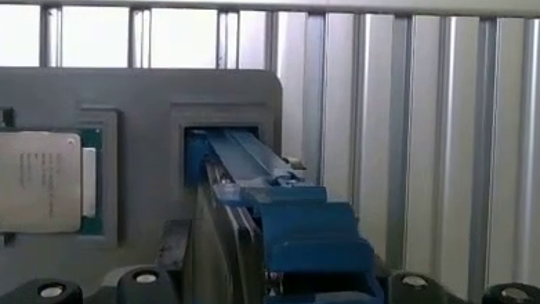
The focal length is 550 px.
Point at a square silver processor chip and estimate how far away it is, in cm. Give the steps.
Location: (35, 165)
Endpoints: (35, 131), (35, 232)
Span in pixels = 232 - 131 = 101 px
Real span ≈ 4.2 cm
Distance from the camera = focal length * real span / span in pixels = 550 * 4.2 / 101 = 22.9 cm
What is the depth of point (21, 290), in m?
0.104
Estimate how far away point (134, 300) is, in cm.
9.8
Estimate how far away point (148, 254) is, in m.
0.235
